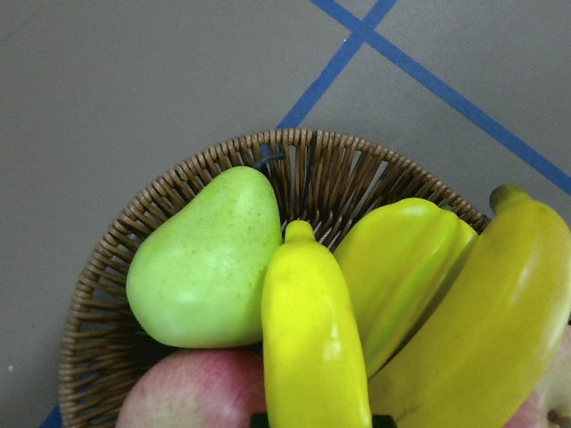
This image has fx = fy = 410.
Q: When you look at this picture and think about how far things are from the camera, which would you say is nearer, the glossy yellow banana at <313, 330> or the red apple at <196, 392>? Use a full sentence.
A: Depth-wise, of the glossy yellow banana at <313, 330> and the red apple at <196, 392>, the nearer is the glossy yellow banana.
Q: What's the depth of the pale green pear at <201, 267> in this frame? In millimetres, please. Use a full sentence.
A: The z-distance from the camera to the pale green pear at <201, 267> is 171 mm.
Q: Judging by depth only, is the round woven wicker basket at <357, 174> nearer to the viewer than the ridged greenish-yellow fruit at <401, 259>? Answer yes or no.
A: No
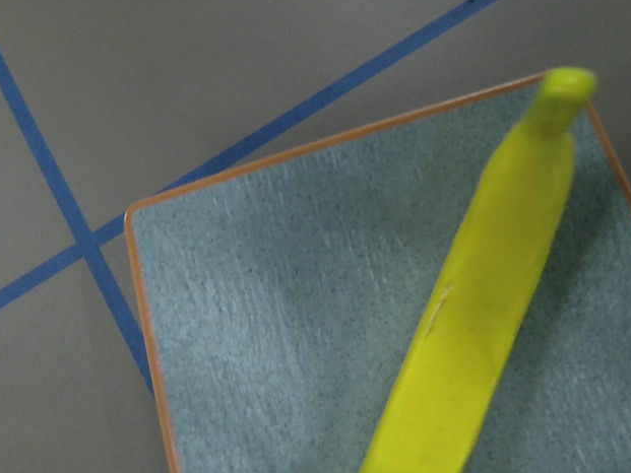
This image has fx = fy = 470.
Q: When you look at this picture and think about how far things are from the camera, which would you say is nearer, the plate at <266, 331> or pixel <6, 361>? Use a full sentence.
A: Depth-wise, of the plate at <266, 331> and pixel <6, 361>, the nearer is the plate at <266, 331>.
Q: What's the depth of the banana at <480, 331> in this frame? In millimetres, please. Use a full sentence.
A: The z-distance from the camera to the banana at <480, 331> is 183 mm.
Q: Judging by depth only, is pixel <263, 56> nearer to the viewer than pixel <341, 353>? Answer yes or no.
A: No
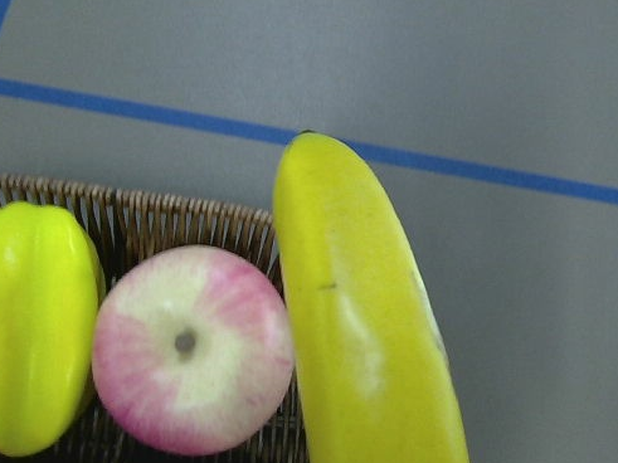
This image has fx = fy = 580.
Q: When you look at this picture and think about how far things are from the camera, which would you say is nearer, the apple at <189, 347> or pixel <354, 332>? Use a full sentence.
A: Depth-wise, of the apple at <189, 347> and pixel <354, 332>, the nearer is pixel <354, 332>.
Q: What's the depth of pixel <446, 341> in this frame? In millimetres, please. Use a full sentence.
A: The z-distance from the camera to pixel <446, 341> is 308 mm.
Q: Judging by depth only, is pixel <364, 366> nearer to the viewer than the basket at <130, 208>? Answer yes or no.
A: Yes
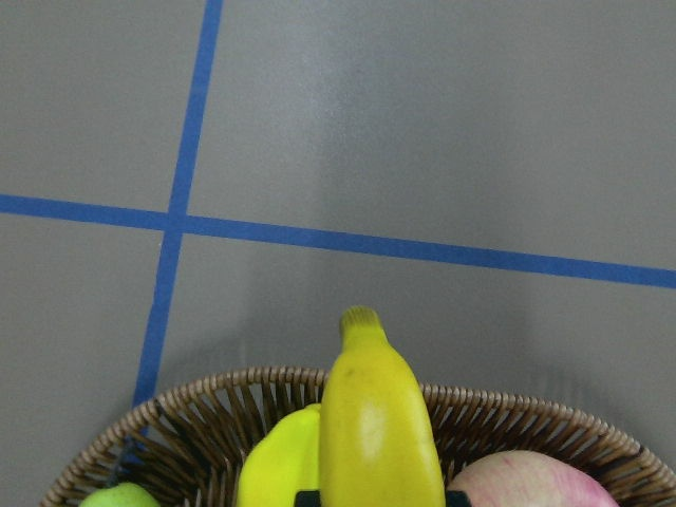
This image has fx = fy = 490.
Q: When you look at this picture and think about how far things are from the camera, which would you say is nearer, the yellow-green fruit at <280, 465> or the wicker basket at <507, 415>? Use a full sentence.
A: Depth-wise, of the yellow-green fruit at <280, 465> and the wicker basket at <507, 415>, the nearer is the yellow-green fruit.
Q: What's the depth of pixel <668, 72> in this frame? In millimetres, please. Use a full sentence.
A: The z-distance from the camera to pixel <668, 72> is 293 mm.
